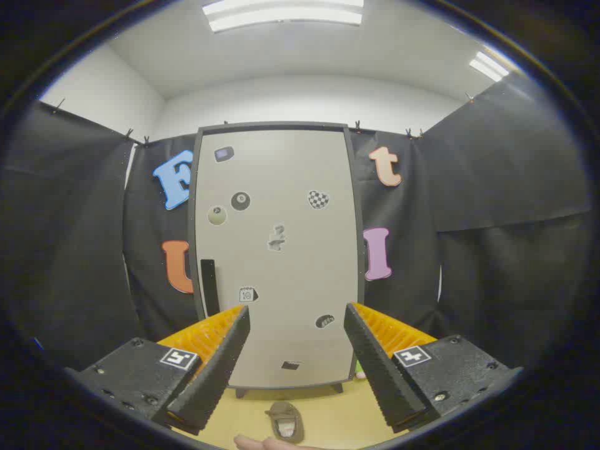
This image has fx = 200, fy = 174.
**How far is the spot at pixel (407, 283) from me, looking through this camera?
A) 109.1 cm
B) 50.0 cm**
A) 109.1 cm

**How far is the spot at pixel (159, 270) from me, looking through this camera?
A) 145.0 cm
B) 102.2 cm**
B) 102.2 cm

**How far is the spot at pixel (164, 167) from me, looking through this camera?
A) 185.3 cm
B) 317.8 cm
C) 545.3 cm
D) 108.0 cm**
D) 108.0 cm

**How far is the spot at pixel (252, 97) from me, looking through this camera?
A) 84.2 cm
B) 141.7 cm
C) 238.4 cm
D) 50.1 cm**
B) 141.7 cm

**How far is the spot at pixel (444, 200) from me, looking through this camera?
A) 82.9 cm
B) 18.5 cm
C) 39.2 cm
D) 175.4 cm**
A) 82.9 cm

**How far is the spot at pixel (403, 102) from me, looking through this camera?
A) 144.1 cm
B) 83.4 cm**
A) 144.1 cm

